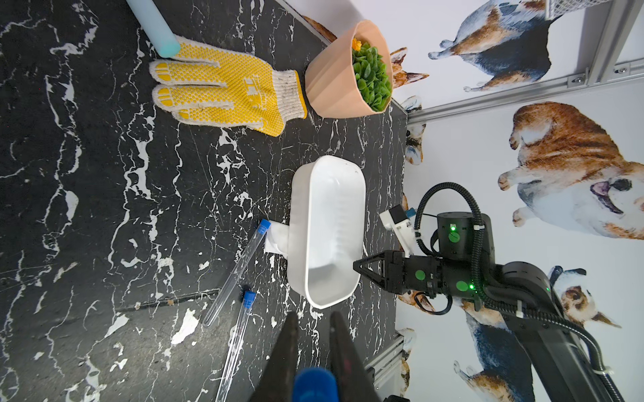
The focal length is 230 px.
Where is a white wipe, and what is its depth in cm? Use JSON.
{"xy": [277, 240], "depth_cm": 38.7}
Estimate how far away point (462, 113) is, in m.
0.738
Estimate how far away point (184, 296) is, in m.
0.291
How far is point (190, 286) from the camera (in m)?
0.295
